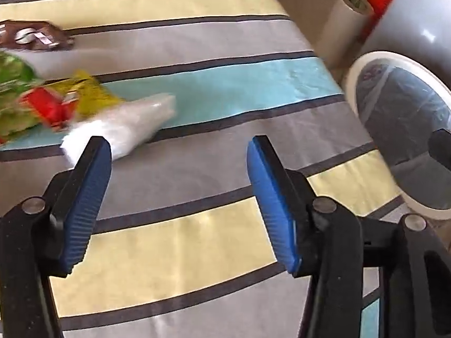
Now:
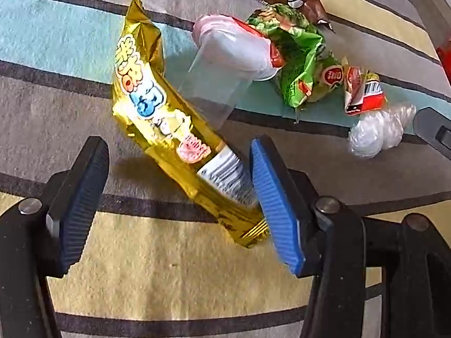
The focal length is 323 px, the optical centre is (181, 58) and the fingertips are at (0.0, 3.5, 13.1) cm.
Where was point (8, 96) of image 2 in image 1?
out of view
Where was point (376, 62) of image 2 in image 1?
[147, 57]
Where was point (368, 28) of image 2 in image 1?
[143, 21]
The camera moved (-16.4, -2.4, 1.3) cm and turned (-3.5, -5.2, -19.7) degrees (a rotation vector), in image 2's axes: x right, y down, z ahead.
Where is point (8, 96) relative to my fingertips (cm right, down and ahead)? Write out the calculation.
In image 1: out of view, so can't triangulate
Depth ≈ 12.8 cm
Right of the camera ≈ -7.7 cm
Down from the camera ≈ 1.7 cm
From the fingertips = (right, down, depth) - fingertips = (-7.7, 1.7, 12.8) - (0.0, 3.5, 13.1) = (-7.7, -1.8, -0.3) cm
Would the fingertips close on that exact spot? no
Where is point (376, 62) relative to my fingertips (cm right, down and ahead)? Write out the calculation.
In image 1: (147, 57)
Lens distortion: too large to triangulate
Depth ≈ 23.5 cm
Right of the camera ≈ 16.3 cm
Down from the camera ≈ 0.3 cm
From the fingertips = (right, down, depth) - fingertips = (16.3, 0.3, 23.5) - (0.0, 3.5, 13.1) = (16.3, -3.2, 10.4) cm
Would the fingertips close on that exact spot? no
